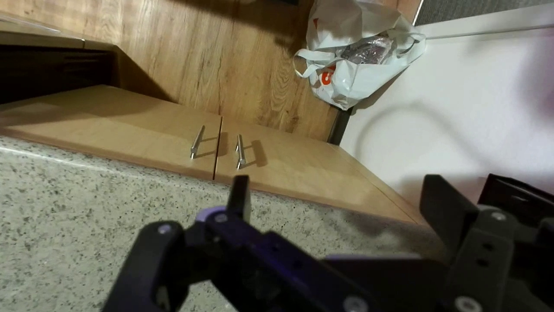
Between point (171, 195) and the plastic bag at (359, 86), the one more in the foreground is point (171, 195).
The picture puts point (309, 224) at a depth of 46 centimeters.
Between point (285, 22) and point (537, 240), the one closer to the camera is point (537, 240).
